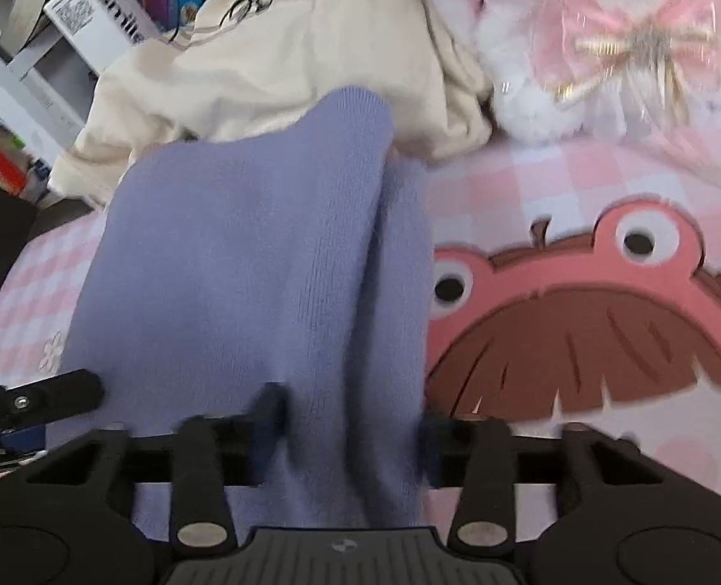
I'd like to know the distance between the spot at pixel (718, 240) and the cream garment at (281, 50). (Unit: inches) Number only.

9.8

depth of the spot at pixel (634, 359)
(Unit: inches) Number only.

6.0

I'd like to know how much farther the cream garment at (281, 50) is than the spot at pixel (496, 73) from where the camera is. (Unit: inches) Number only.

1.9

Tell me the distance between the spot at pixel (314, 71) and the spot at pixel (634, 359). (Unit: inches) Number only.

8.4

The spot at pixel (718, 240) is how far from the camera? (Unit: inches) Number only.

6.2

which one is more distant the spot at pixel (352, 24) or the spot at pixel (350, 540)

spot at pixel (352, 24)

